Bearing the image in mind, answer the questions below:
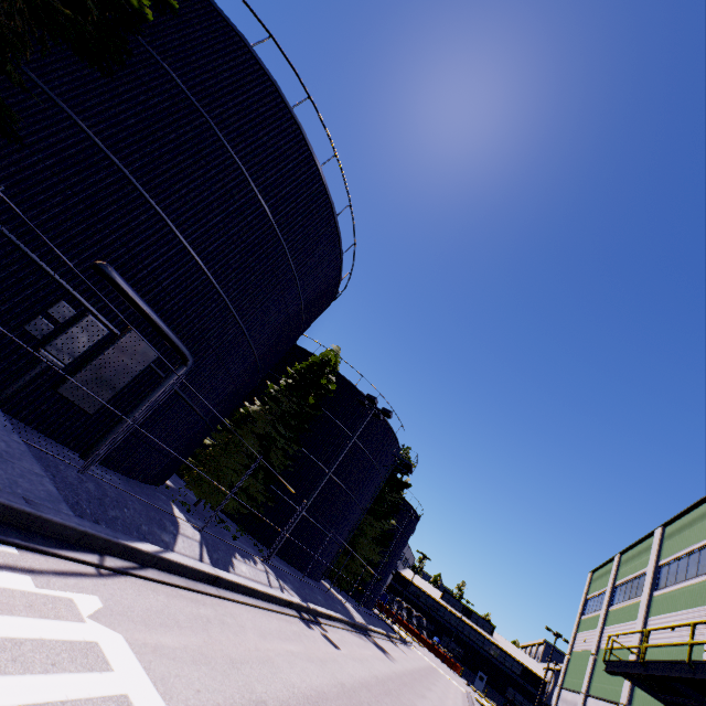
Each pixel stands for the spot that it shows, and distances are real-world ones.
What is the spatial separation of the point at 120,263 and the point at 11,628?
8571 mm

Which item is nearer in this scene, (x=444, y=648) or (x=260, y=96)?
(x=260, y=96)

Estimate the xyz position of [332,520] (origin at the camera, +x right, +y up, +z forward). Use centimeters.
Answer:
(-148, -1214, 2564)

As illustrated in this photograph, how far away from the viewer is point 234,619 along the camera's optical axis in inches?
294

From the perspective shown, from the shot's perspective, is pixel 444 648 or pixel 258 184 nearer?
pixel 258 184

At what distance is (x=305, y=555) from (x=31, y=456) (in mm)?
21492

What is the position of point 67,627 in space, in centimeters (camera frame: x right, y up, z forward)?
(-301, -290, 373)

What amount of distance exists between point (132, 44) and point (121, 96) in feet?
5.79

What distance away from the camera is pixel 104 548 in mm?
5699

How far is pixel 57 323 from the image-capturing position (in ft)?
28.7

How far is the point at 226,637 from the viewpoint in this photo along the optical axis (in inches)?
252

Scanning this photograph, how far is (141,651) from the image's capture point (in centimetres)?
426

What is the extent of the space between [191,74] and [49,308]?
26.0 ft

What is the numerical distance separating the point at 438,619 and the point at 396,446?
194 ft

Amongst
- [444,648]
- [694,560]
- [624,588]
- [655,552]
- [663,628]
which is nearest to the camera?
[663,628]

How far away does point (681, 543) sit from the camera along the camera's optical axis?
19.5 m

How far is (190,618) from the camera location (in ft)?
19.7

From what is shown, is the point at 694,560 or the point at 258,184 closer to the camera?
the point at 258,184

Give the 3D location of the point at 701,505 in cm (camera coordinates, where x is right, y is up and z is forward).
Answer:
(1866, -819, 1892)

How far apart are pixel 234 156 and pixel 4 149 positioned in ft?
18.0

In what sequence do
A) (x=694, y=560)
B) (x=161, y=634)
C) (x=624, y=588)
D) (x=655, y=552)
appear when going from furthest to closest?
(x=624, y=588) → (x=655, y=552) → (x=694, y=560) → (x=161, y=634)

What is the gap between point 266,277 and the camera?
43.0ft

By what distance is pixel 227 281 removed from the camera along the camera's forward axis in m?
11.9
